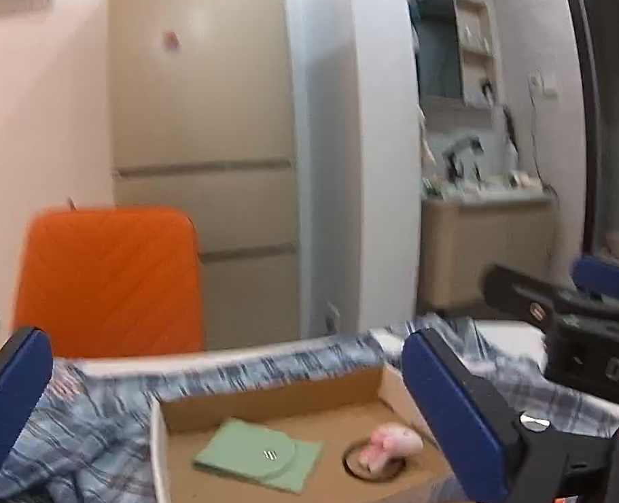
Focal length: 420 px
- What's the 3D distance the spot at pixel (463, 330) to the spot at pixel (321, 74)?
- Approximately 1.28 m
- At what distance from the camera does the spot at pixel (39, 68) appear?
- Approximately 1.25 m
- Kindly provide the distance between the spot at pixel (39, 68) and the spot at pixel (220, 264).
- Approximately 1.07 m
- At what distance from the camera does the spot at pixel (92, 388) appear?
- Approximately 0.41 m
